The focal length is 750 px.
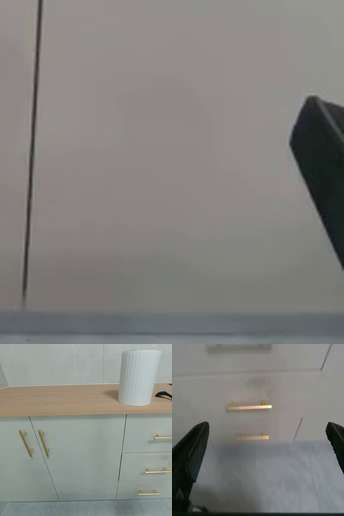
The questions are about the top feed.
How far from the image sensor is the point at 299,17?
554 mm

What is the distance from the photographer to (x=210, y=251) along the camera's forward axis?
0.72 metres

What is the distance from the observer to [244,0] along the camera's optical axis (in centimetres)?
53.6

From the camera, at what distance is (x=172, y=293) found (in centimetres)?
75.1

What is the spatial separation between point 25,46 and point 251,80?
0.17 meters

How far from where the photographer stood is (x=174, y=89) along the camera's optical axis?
57.9 cm

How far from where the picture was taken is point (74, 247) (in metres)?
0.68

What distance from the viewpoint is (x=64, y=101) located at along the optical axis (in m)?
0.57

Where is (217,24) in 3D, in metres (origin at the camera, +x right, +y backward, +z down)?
(0.029, -0.544, -0.105)

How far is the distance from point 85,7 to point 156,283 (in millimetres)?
320

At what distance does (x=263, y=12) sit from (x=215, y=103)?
0.08 meters

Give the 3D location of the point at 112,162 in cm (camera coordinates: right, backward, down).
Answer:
(-5.1, -61.9, -0.8)

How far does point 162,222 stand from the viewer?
67.8cm

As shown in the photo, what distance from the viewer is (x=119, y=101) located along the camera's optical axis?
1.888 feet

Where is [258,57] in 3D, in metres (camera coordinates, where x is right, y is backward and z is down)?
(0.059, -0.572, -0.084)

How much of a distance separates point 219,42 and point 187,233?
0.21 metres
